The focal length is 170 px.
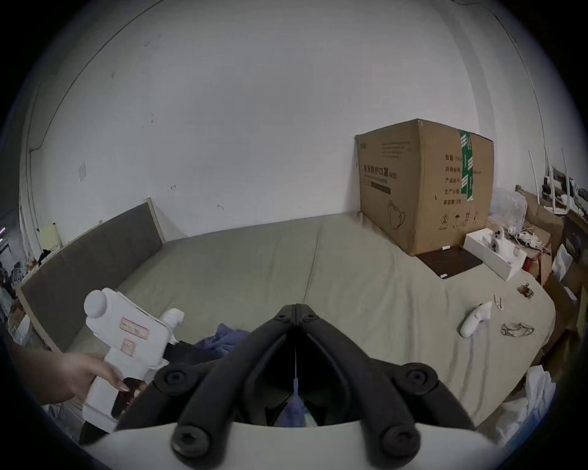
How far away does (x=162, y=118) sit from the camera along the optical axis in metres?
0.796

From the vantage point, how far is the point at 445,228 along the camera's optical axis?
0.517 meters

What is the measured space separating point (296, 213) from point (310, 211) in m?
0.090

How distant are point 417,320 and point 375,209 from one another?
2.144ft

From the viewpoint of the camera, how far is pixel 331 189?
3.476 feet

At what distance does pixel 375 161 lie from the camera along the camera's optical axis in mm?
758

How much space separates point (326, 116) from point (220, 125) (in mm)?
646

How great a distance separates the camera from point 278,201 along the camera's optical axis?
1.083 metres

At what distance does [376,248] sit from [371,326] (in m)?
0.377

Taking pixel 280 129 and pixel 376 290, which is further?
pixel 280 129

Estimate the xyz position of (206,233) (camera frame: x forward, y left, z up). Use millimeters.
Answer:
(1147, 629, 12)

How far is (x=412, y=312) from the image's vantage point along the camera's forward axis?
0.348 m

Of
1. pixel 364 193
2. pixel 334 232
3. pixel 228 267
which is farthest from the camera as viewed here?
pixel 364 193

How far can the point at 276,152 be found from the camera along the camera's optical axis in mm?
962

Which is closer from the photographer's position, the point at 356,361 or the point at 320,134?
the point at 356,361

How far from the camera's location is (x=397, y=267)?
1.716 feet

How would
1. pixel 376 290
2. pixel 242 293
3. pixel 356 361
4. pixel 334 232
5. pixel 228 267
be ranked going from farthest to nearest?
1. pixel 334 232
2. pixel 228 267
3. pixel 242 293
4. pixel 376 290
5. pixel 356 361

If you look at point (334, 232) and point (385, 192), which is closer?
point (385, 192)

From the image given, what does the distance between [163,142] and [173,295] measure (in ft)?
3.404

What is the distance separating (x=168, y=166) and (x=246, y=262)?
0.933 meters

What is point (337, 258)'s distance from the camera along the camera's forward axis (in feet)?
2.082

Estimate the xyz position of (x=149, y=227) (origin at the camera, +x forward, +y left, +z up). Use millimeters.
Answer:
(989, 1063, 55)

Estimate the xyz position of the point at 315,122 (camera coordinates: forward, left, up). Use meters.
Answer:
(0.888, -0.128, 0.669)
